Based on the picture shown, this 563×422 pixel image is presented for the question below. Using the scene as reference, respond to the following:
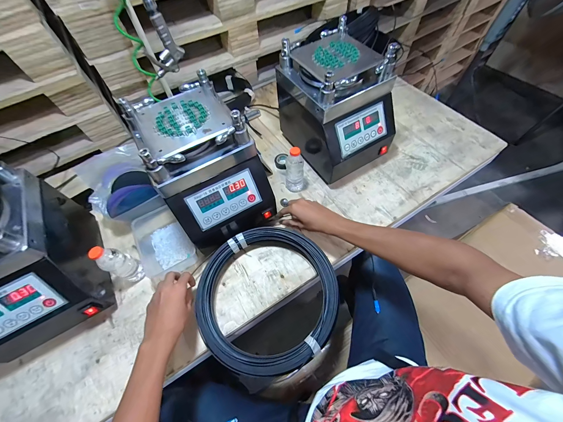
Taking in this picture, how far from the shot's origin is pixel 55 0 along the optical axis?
61.0 centimetres

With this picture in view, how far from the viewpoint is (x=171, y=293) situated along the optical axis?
46.0 cm

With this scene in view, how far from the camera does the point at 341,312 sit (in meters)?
1.159

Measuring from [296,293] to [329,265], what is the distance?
0.105 metres

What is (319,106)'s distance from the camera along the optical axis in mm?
546

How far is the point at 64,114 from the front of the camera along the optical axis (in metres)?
0.799

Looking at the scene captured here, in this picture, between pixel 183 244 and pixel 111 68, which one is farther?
pixel 111 68

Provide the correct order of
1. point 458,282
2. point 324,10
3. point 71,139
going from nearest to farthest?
point 458,282 → point 71,139 → point 324,10

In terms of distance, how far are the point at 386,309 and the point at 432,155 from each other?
0.503m

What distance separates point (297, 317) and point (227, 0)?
1390mm

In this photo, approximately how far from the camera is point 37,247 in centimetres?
42.1

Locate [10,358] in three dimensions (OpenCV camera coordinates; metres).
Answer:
(-0.561, 0.305, 0.490)

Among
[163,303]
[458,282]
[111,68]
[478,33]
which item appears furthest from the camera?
[478,33]

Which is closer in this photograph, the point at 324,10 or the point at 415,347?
the point at 415,347

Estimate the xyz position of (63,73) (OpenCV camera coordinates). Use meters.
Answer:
(-0.669, -0.422, 0.726)

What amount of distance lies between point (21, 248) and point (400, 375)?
621 millimetres

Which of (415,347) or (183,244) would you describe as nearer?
(415,347)

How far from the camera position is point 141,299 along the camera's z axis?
580 millimetres

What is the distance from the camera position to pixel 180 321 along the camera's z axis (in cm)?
43.5

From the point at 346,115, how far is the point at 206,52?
82.7 cm

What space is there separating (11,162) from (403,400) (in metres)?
1.274

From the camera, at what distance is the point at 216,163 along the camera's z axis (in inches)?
19.22

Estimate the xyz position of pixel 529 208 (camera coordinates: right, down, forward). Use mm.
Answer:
(1905, -22, 1818)
